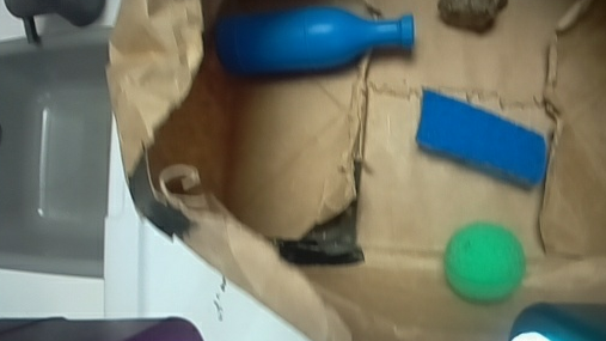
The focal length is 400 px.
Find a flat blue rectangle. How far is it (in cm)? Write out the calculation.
Location: (482, 138)
Opposite edges: (421, 117), (545, 164)
Apparent size = √((545 - 421)² + (164 - 117)²) = 133 px
Physical size ≈ 6.9 cm
Depth = focal length · physical size / apparent size = 400 · 6.9 / 133 = 20.8 cm
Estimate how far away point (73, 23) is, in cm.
28.2
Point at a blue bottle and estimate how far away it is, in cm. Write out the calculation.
Location: (298, 41)
Opposite edges: (217, 47), (413, 32)
Apparent size = √((413 - 217)² + (47 - 32)²) = 197 px
Physical size ≈ 10.9 cm
Depth = focal length · physical size / apparent size = 400 · 10.9 / 197 = 22.1 cm
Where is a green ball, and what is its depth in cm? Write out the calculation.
Location: (484, 261)
Opposite edges: (444, 262), (525, 262)
Apparent size = 525 - 444 = 81 px
Physical size ≈ 4.0 cm
Depth = focal length · physical size / apparent size = 400 · 4.0 / 81 = 19.8 cm
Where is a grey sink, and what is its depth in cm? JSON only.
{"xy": [42, 163], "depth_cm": 35.8}
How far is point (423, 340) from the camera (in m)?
0.166
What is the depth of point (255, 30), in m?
0.217
